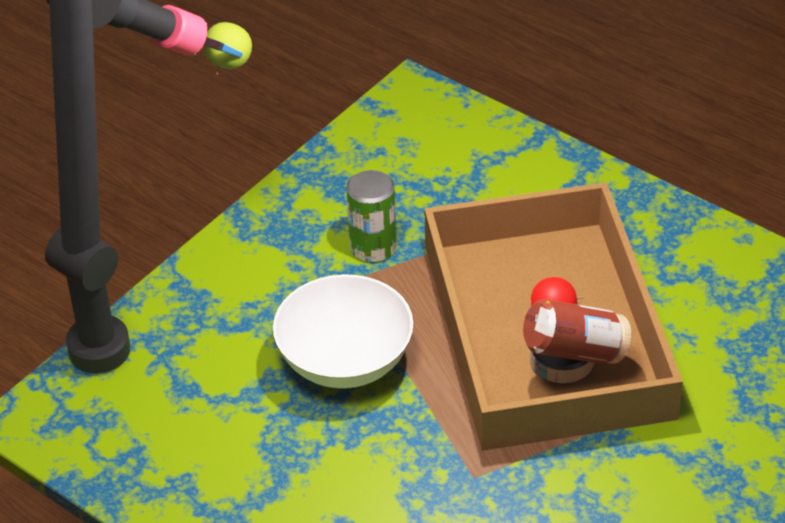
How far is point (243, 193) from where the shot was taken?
154.94 inches

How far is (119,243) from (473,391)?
4.900 feet

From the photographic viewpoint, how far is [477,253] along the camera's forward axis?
2.762 m

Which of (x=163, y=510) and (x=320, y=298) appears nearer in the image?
(x=163, y=510)

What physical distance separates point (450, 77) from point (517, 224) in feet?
4.759

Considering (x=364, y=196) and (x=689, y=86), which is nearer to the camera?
(x=364, y=196)

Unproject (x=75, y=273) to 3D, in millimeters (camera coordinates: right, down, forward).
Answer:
(-402, 15, 2491)

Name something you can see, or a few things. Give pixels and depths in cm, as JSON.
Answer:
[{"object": "jar", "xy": [576, 332], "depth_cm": 249.1}]

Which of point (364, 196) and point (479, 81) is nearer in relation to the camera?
point (364, 196)

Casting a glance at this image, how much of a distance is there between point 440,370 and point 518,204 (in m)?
0.281

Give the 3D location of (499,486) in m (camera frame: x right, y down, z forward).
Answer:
(0.134, 0.284, 2.472)

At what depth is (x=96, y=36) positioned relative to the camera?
14.122ft

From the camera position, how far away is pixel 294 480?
2487 millimetres

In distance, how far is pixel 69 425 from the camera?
2561 mm

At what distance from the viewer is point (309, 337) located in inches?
104.09

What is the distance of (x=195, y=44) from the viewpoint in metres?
2.483

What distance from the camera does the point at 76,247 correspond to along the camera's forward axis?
2481mm

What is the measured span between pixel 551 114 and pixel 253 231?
4.601 ft
